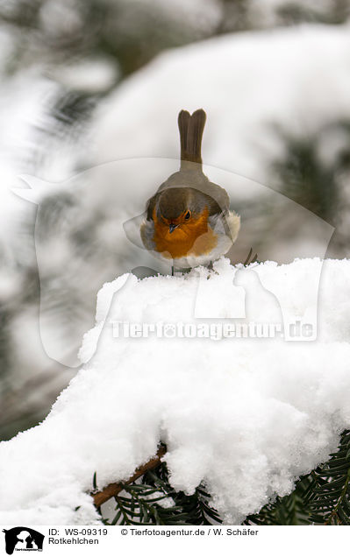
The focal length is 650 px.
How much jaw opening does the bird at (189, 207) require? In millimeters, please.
66 millimeters
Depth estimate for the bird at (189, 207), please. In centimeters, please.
47.5 centimeters
